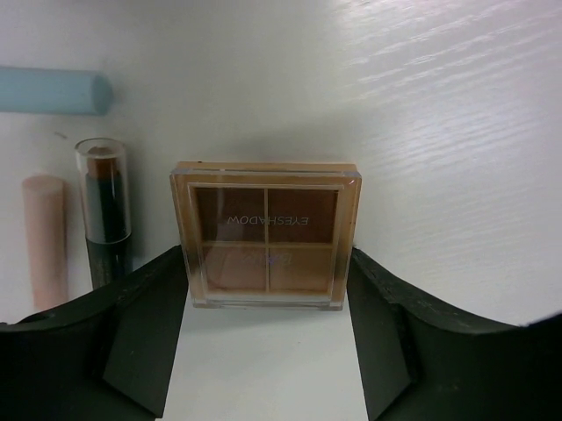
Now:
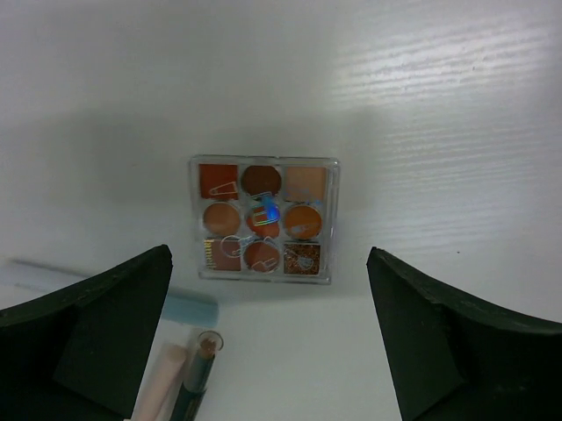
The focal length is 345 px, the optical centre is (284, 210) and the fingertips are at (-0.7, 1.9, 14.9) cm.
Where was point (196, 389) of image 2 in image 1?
[109, 239]
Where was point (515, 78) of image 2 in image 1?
out of view
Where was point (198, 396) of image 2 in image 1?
[124, 248]
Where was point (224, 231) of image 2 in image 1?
out of view
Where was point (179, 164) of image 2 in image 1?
out of view
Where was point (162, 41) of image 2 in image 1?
out of view
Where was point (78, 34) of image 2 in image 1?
out of view
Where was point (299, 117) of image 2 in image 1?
out of view
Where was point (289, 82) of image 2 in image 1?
out of view
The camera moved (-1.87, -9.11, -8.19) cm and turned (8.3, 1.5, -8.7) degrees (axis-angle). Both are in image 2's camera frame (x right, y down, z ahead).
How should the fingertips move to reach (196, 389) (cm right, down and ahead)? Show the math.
In image 1: (109, 239)
Lens distortion: small
With the camera's turn undone = (109, 239) rotated by (-8.3, -1.5, 8.7) degrees = (88, 262)
Disparity in y = 262 - 389 = -127 px
Pixels from centre = 262 - 210 = 52 px
Depth = (focal length * move down - pixels from centre * move ahead) / disparity = (345 * (-9.11) - 52 * (-8.19)) / (-127) = (-3142.95 - (-425.88)) / (-127) = -2717.07 / (-127) = 21.4 cm
Right of the camera: about -5.5 cm
Down from the camera: about 11.3 cm
From the fingertips = (right, down, depth) - fingertips = (-5.5, 11.3, 21.4) - (-0.7, 1.9, 14.9) = (-4.8, 9.4, 6.5) cm
Is that point where the fingertips would close? no
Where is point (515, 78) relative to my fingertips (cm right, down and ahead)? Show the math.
In image 1: out of view, so can't triangulate
Depth by eye: about 14.4 cm
Right of the camera: about 9.8 cm
Down from the camera: about -5.6 cm
From the fingertips = (right, down, depth) - fingertips = (9.8, -5.6, 14.4) - (-0.7, 1.9, 14.9) = (10.5, -7.5, -0.5) cm
Is that point where the fingertips would close? no
